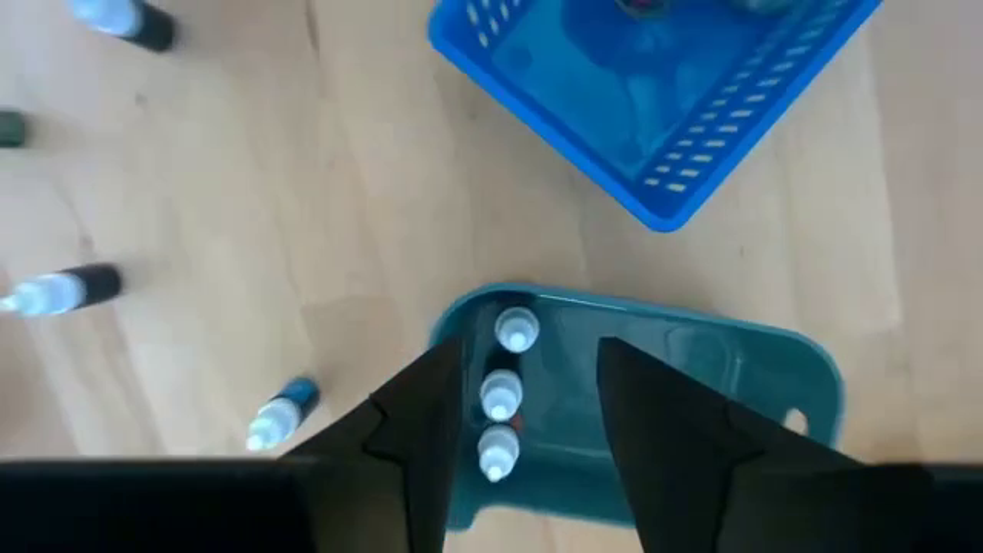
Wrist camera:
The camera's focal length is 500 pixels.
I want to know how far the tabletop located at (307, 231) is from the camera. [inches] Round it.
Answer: 9 inches.
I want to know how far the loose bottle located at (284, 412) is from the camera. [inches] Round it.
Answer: 9 inches.
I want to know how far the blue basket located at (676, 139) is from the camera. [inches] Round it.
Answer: 9 inches.
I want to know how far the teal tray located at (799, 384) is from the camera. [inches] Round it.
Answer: 8 inches.
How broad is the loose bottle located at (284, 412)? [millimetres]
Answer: 18 millimetres.
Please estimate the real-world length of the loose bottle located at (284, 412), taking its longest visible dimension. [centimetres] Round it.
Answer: 5 centimetres.
